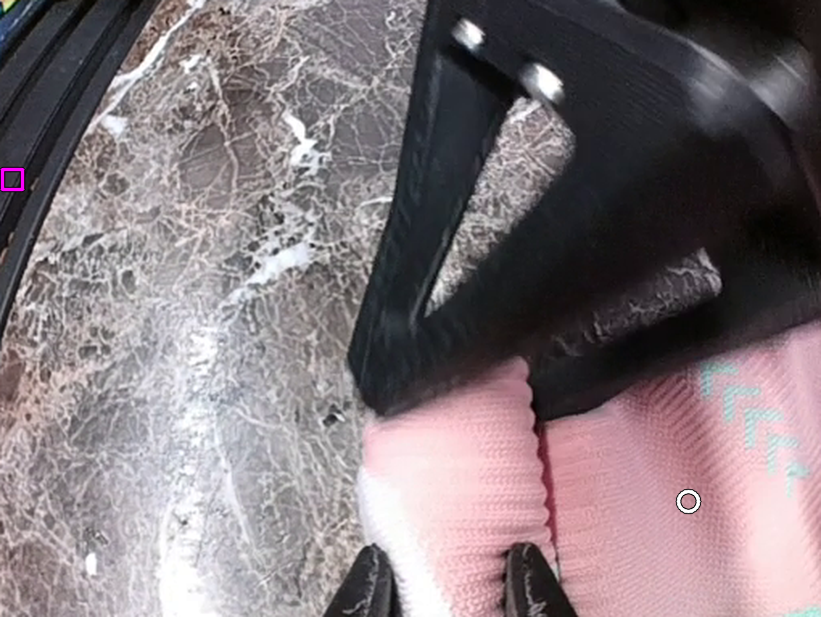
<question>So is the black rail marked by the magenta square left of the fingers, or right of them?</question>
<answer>Left.</answer>
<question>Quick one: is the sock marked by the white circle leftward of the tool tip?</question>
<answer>No.</answer>
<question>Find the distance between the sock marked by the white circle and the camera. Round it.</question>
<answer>Approx. 4 inches.</answer>
